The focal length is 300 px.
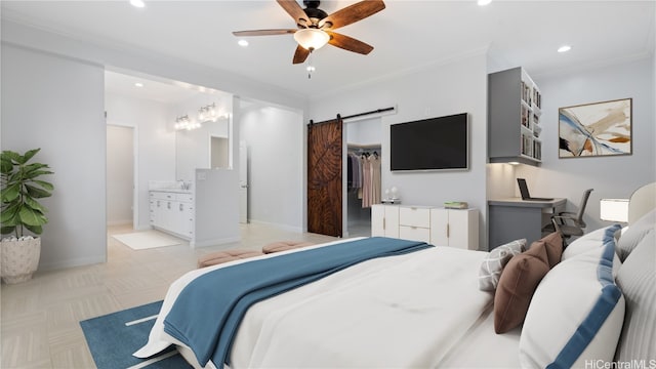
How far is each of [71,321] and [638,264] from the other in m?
3.05

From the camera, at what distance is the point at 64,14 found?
3.10 meters

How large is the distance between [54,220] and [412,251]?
12.9 ft

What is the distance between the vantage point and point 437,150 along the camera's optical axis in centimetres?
424

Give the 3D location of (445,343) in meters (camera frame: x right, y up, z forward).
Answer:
(0.35, -0.47, 0.89)

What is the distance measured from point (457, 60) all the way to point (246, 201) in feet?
17.6

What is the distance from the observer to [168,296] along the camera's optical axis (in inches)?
62.5

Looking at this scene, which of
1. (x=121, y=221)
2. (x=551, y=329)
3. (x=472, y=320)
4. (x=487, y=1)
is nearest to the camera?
(x=551, y=329)

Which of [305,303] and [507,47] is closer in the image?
[305,303]

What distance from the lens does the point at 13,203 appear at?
2.98 meters

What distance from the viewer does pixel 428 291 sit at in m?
1.29

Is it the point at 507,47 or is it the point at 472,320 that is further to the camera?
the point at 507,47

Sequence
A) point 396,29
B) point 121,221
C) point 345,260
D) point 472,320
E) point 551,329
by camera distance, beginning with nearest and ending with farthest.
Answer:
point 551,329
point 472,320
point 345,260
point 396,29
point 121,221

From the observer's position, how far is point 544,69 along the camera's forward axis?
14.8 feet

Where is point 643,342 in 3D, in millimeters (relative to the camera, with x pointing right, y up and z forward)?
(677, -340, 645)

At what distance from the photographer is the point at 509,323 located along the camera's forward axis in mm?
982

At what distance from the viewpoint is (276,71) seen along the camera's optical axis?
15.3 feet

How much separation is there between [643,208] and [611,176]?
2.67 m

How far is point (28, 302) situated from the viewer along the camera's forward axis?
2447 mm

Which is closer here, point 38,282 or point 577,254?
point 577,254

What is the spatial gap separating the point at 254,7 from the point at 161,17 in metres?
1.06

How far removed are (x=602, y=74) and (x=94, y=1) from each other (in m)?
6.25

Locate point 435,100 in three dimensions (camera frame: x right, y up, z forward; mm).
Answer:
(1539, 1200, 4312)
